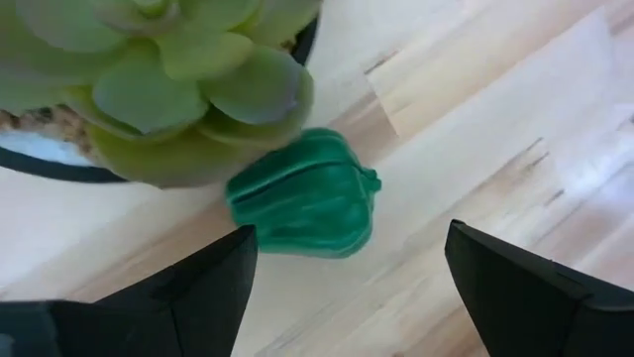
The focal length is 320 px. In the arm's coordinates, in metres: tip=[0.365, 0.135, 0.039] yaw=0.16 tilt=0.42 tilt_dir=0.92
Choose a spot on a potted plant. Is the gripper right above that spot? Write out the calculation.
Potted plant: at (158, 80)
Going straight down, the gripper lands at: (343, 234)
Gap right in the image ~ -0.052 m
Gap up in the image ~ 0.042 m
Image right, in the arm's axes = (cos(yaw), sin(yaw)) = (cos(0.16), sin(0.16)) = (0.987, 0.159)
Image up, in the arm's axes = (-sin(yaw), cos(yaw)) = (-0.159, 0.987)
Move = gap right * image right + gap up * image up = -0.052 * (0.987, 0.159) + 0.042 * (-0.159, 0.987) = (-0.058, 0.033) m
Goal = tip + move = (0.365, 0.135) + (-0.058, 0.033) = (0.307, 0.168) m
Length of the move = sqrt((-0.058)**2 + 0.033**2) = 0.067 m
Lined up (within 0.02 m)? 0.067 >= 0.02, so no
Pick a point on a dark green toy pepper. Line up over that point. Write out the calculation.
Dark green toy pepper: at (301, 194)
Going straight down, the gripper lands at: (343, 234)
Gap right in the image ~ -0.015 m
Gap up in the image ~ 0.015 m
Image right, in the arm's axes = (cos(yaw), sin(yaw)) = (cos(0.16), sin(0.16)) = (0.987, 0.159)
Image up, in the arm's axes = (-sin(yaw), cos(yaw)) = (-0.159, 0.987)
Move = gap right * image right + gap up * image up = -0.015 * (0.987, 0.159) + 0.015 * (-0.159, 0.987) = (-0.017, 0.012) m
Goal = tip + move = (0.365, 0.135) + (-0.017, 0.012) = (0.348, 0.147) m
Length of the move = sqrt((-0.017)**2 + 0.012**2) = 0.021 m
Lined up already (within 0.02 m)? 0.021 >= 0.02, so no
